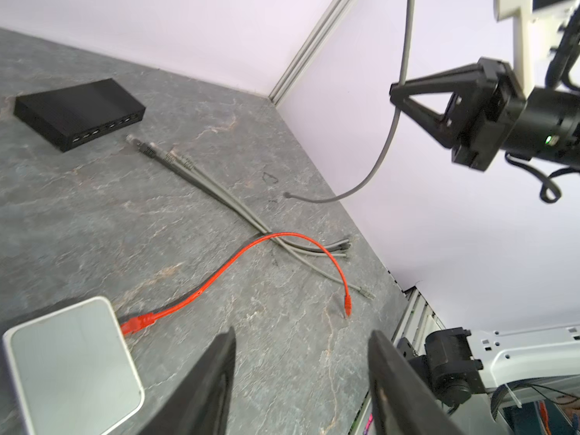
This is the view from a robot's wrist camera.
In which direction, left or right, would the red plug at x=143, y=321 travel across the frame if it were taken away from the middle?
left
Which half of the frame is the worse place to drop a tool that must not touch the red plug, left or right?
left
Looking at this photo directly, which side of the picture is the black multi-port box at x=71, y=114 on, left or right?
left
